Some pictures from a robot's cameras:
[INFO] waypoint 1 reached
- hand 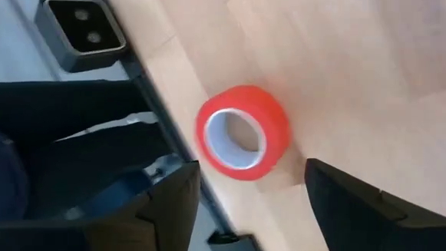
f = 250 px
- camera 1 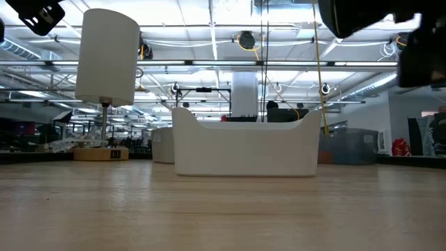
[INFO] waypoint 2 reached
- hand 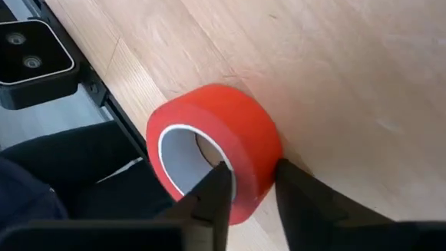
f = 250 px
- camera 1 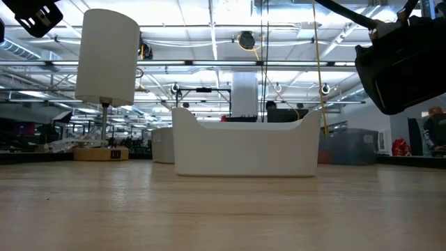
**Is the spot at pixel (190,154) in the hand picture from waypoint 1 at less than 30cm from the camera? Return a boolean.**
true

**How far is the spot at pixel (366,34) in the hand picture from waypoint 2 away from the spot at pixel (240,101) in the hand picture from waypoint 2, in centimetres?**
4.8

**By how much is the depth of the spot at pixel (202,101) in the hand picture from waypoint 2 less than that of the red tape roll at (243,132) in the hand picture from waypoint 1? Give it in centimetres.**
8.5

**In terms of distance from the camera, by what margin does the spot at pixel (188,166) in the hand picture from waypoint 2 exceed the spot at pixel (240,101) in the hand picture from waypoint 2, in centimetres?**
3.5

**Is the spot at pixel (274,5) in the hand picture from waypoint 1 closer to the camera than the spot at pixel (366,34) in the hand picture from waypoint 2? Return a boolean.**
false

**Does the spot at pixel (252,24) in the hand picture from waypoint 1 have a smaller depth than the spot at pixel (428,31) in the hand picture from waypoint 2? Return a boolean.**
false

